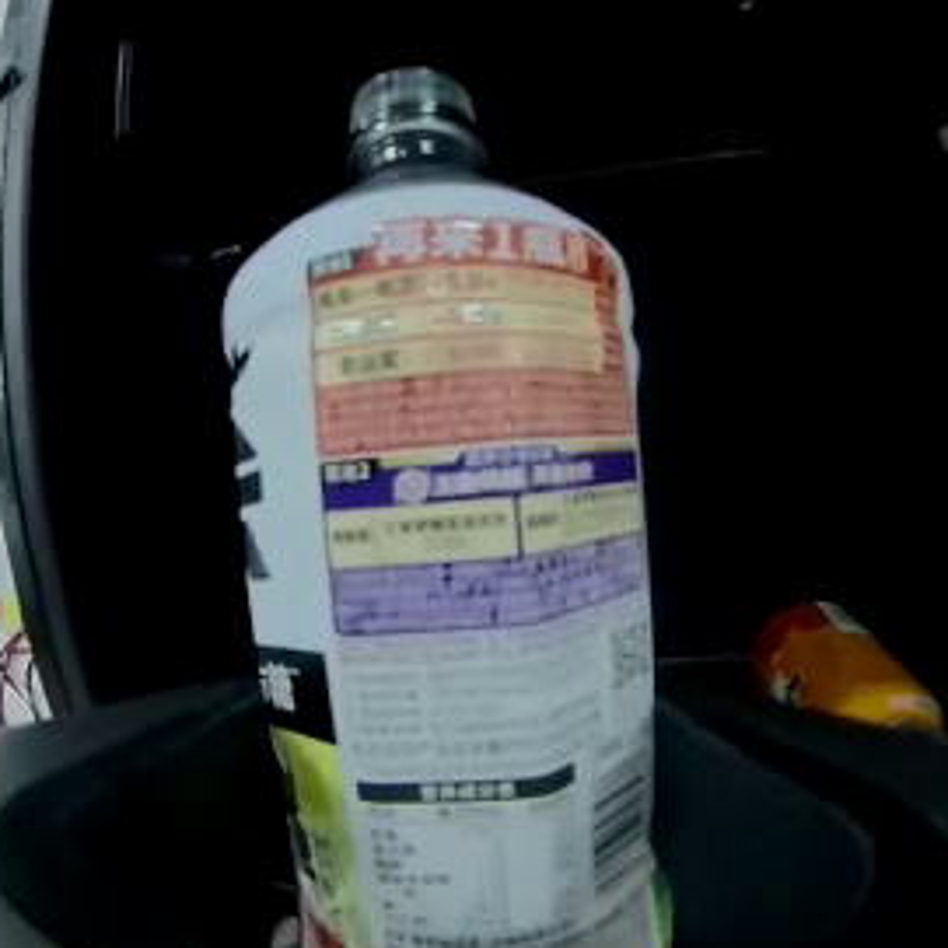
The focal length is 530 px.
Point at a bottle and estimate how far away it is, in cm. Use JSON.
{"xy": [428, 341], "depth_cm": 6.7}
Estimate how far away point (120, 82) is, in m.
0.178
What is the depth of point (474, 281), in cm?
6.8
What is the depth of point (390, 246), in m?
0.068
